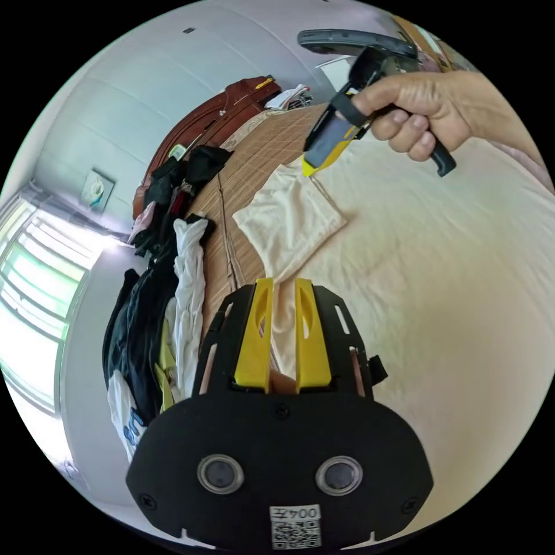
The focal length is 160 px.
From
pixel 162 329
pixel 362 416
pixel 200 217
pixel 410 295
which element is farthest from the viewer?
pixel 200 217

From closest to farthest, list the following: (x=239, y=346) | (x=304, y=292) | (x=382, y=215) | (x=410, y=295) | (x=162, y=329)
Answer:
(x=239, y=346) < (x=304, y=292) < (x=410, y=295) < (x=382, y=215) < (x=162, y=329)

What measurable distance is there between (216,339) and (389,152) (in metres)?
0.39

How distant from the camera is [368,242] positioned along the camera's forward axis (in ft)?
0.61

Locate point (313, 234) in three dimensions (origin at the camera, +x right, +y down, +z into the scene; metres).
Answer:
(0.054, -0.064, 0.238)

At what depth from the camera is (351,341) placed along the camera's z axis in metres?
0.07

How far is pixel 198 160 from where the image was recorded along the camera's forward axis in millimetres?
1060

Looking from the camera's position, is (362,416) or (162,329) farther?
(162,329)

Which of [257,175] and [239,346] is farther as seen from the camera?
[257,175]

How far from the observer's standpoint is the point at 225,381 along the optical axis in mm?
57

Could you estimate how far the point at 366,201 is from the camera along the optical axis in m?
0.21

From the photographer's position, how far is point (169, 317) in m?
0.36

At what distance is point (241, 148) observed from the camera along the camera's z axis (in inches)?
39.87

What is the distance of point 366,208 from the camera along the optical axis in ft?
0.68

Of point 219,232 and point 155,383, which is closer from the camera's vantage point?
point 155,383

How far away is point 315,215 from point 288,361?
0.22m

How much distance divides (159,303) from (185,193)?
3.852 ft

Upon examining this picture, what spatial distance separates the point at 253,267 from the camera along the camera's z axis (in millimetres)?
307

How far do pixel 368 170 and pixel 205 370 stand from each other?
34.5 cm

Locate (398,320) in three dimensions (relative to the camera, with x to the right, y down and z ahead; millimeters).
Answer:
(120, 41, 133)

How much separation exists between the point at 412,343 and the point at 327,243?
16.3 cm

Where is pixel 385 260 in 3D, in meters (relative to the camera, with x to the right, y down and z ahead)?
(0.125, -0.021, 0.165)

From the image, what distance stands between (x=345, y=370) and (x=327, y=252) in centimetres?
17.8
